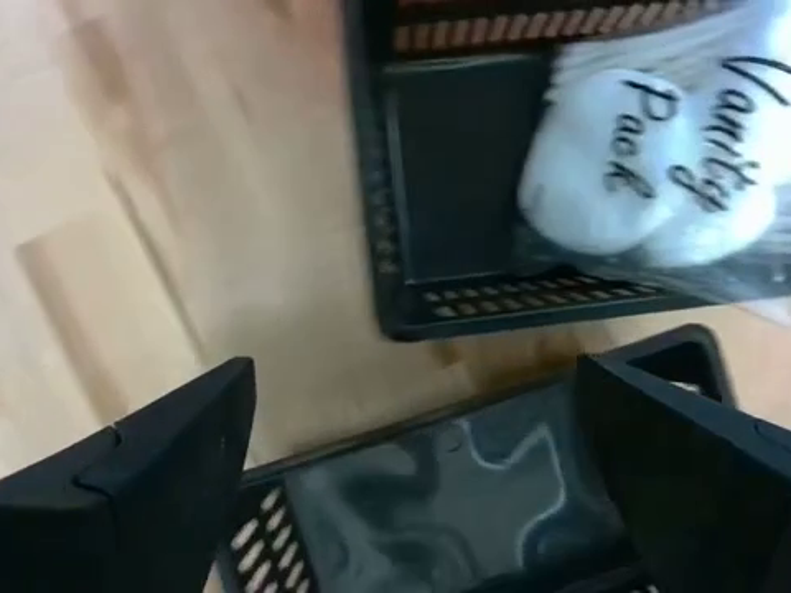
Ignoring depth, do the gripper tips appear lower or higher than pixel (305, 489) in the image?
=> Higher.
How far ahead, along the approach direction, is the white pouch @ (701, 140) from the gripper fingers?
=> 0.058 m.
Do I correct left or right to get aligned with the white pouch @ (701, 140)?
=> Right.
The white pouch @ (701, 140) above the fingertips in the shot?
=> Yes.
